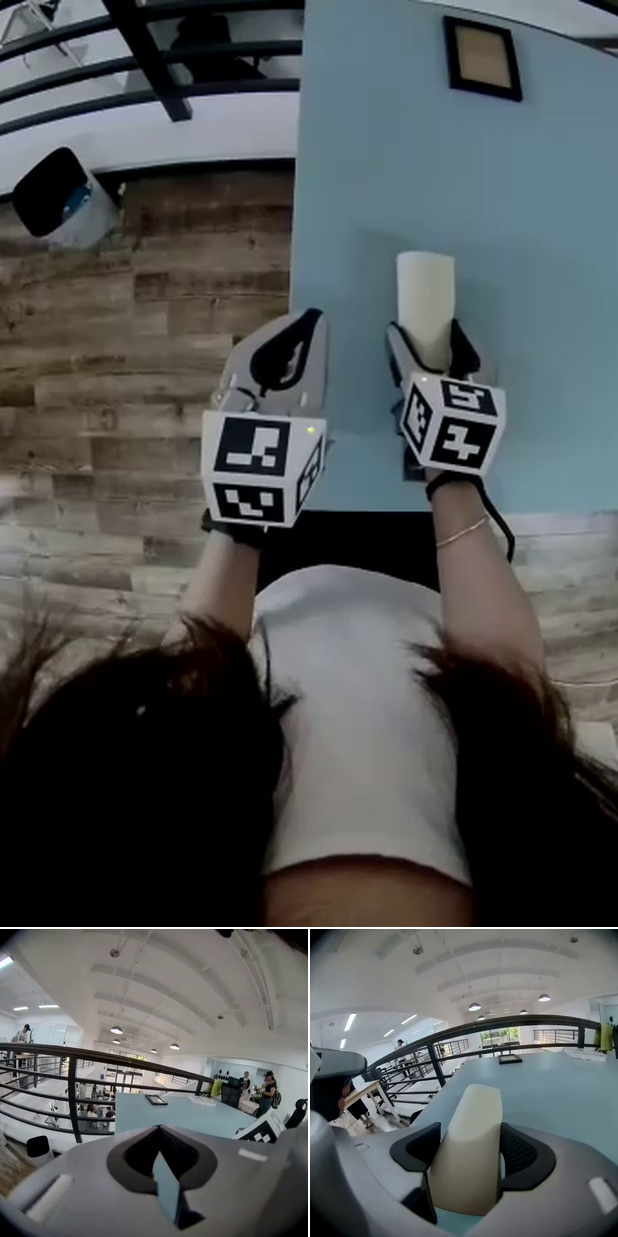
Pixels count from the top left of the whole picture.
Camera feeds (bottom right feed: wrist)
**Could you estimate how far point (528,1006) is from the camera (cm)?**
357.8cm

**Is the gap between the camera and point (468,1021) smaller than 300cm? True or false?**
false

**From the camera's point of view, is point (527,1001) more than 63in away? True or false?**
true

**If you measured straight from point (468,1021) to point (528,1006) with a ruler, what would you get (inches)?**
157.4in

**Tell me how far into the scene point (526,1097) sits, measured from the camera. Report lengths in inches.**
6.8in

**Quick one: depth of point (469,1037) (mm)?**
5789mm

